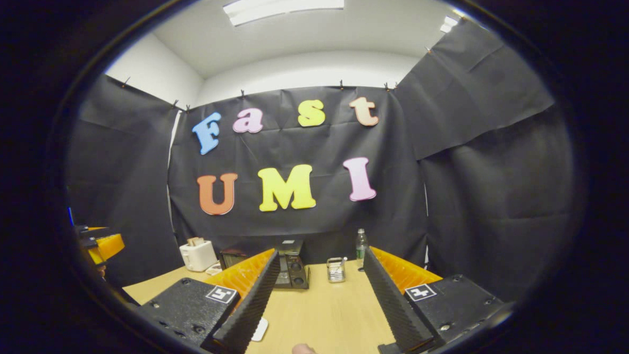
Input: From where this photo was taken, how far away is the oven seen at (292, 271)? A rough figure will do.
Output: around 21 inches
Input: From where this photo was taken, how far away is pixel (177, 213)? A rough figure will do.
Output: around 38 inches
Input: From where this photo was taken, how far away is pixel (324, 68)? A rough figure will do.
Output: around 64 inches
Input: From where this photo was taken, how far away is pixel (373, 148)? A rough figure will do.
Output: around 43 inches
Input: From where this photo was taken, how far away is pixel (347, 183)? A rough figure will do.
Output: around 41 inches
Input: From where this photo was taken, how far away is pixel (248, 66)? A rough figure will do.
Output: around 69 inches
